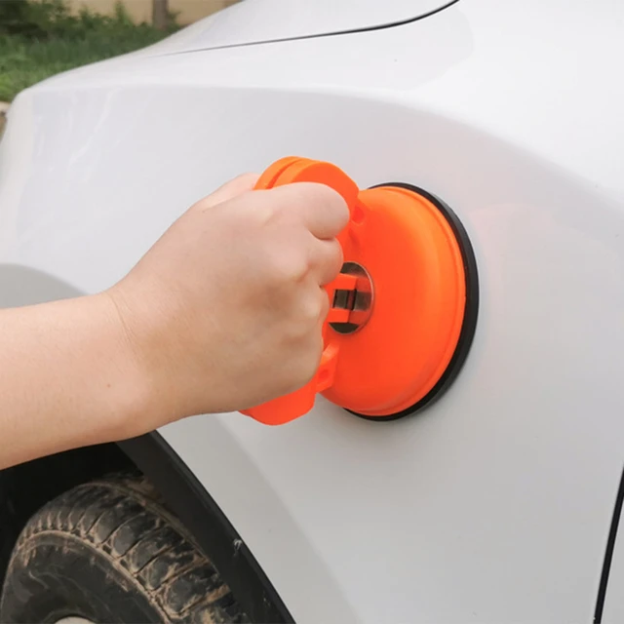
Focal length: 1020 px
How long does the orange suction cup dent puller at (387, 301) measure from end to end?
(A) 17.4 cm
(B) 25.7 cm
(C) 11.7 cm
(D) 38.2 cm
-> C
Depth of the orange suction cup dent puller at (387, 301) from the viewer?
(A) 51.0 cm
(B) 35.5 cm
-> A
